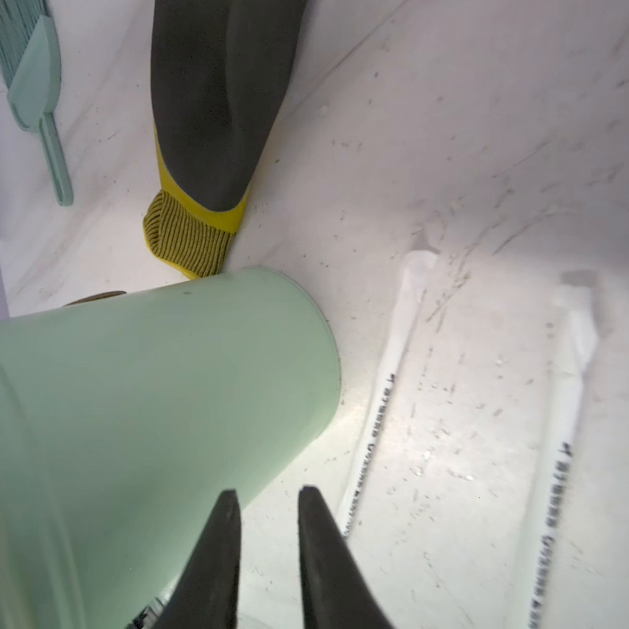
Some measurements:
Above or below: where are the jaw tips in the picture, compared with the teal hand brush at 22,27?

Below

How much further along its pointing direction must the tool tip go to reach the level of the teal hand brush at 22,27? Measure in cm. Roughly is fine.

Roughly 33 centimeters

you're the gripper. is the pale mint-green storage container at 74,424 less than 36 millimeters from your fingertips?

Nope

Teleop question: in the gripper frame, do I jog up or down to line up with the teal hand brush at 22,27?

Up

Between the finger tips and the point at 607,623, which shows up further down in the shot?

The point at 607,623

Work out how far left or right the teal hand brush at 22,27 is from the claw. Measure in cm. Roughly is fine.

23 centimeters left

